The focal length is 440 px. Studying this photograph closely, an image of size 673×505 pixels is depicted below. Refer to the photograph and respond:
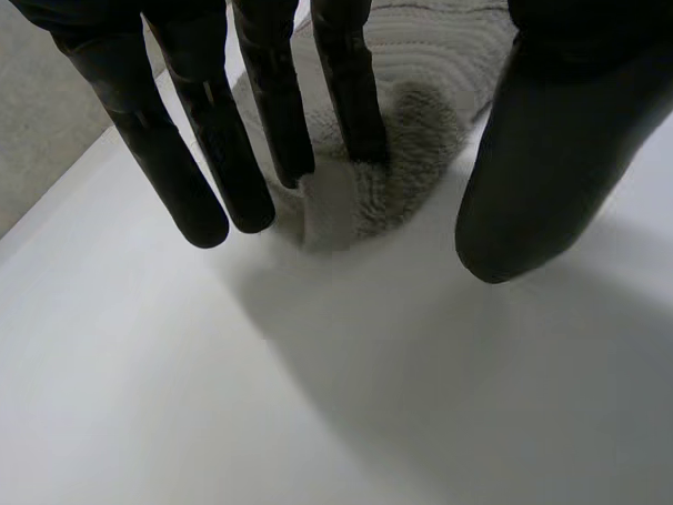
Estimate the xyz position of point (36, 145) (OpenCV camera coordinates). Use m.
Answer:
(-0.392, -0.139, 0.561)

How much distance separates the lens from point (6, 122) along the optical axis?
0.537m

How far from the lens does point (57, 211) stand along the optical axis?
1.429 feet

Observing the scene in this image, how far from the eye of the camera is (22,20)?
512mm

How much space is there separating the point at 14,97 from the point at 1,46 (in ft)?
0.186

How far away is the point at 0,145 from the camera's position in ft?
1.778

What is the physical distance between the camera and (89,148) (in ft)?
1.933

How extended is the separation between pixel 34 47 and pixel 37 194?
185mm

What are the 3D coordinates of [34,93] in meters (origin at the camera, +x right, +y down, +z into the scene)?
(-0.380, -0.200, 0.541)

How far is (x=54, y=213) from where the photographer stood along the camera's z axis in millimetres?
439

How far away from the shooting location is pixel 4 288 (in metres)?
0.394

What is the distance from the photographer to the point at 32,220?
519mm

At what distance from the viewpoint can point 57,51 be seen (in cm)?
53.8

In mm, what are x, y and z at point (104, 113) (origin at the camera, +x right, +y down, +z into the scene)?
(-317, -190, 590)
